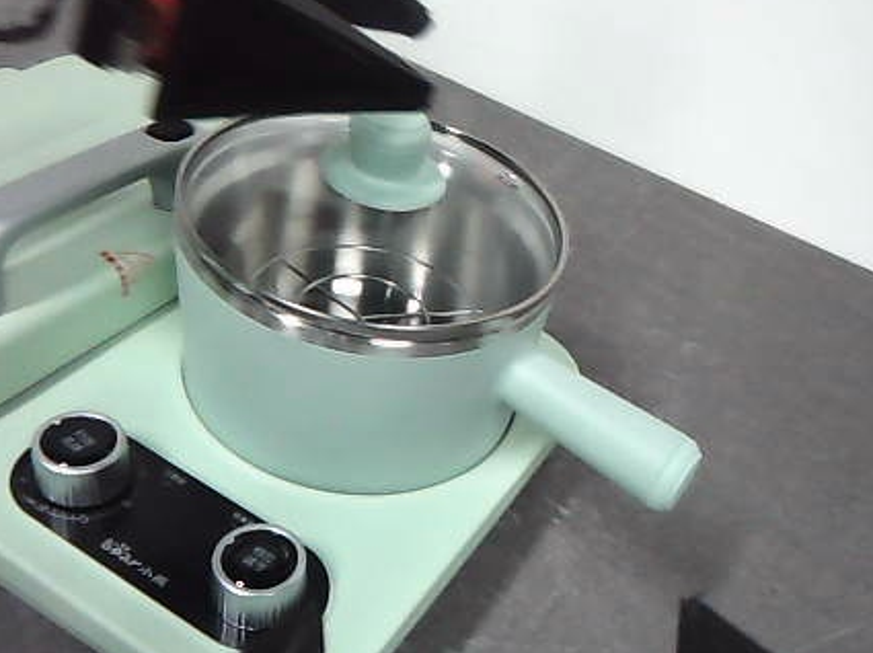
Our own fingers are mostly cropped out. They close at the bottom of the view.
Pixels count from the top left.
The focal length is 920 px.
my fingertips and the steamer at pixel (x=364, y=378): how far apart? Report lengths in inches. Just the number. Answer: 8.9
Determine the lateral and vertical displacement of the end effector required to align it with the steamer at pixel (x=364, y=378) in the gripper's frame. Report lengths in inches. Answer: 2.0 to the left, 1.6 down
